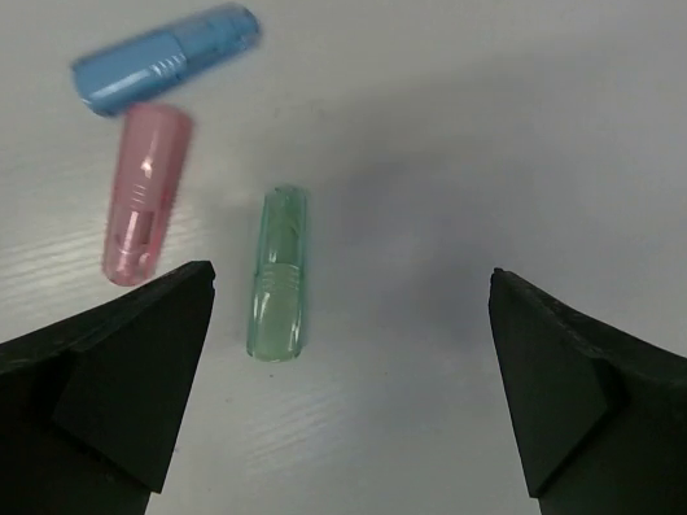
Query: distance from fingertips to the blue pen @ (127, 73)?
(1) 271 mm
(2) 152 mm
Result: 2
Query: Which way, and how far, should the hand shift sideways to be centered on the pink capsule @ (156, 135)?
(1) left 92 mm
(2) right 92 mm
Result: 1
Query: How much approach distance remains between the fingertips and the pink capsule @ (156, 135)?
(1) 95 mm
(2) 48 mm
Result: 1
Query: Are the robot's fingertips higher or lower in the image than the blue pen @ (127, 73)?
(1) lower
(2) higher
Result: 1
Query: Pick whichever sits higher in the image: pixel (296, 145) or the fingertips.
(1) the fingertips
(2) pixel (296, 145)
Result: 2
